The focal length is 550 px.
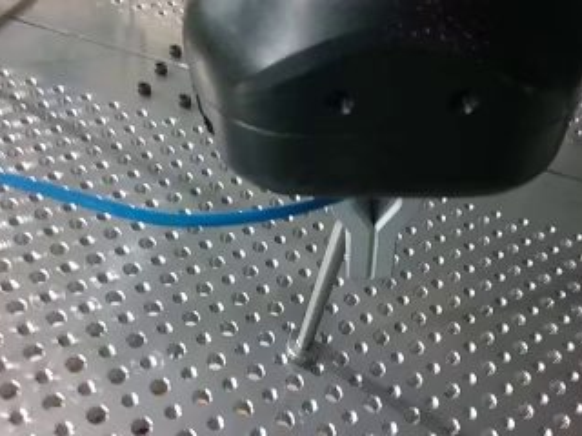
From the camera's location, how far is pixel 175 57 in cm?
45.5

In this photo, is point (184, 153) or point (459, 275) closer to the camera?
point (459, 275)

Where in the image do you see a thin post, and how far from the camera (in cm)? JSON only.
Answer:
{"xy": [319, 297], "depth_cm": 24.8}

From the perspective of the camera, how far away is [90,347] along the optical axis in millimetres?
268

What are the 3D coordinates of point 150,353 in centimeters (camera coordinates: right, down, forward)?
(-6.8, 6.5, 27.1)

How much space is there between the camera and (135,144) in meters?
0.379

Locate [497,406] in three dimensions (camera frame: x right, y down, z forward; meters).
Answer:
(0.106, 0.097, 0.277)

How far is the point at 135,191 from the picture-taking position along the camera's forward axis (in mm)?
345

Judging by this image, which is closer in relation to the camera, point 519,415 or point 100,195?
point 519,415

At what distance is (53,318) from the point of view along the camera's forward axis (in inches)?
11.03

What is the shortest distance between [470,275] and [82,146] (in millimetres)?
259

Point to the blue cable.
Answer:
[73, 193]

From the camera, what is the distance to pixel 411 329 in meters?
0.304

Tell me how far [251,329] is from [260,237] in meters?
0.066

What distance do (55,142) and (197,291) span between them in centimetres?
14.4

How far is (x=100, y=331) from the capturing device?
280mm

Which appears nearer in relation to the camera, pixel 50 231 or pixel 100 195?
pixel 50 231

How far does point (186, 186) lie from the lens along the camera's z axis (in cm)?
35.5

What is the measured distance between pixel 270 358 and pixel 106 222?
0.125 meters
